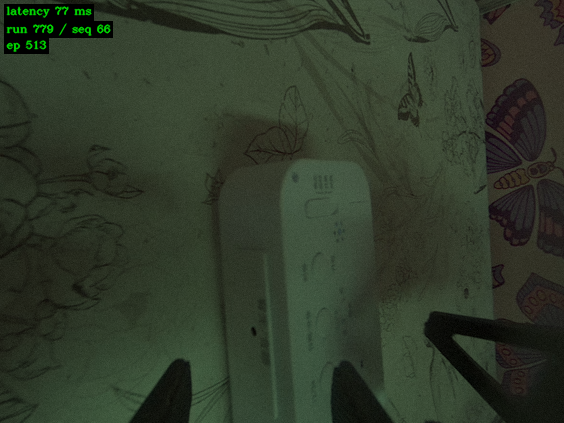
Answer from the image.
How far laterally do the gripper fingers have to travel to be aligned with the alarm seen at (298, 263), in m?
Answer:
It's 0.014 meters right.
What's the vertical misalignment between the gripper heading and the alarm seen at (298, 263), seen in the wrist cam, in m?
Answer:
0.005 meters up in the wrist view.
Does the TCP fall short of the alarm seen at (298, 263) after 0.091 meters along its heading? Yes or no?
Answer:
no
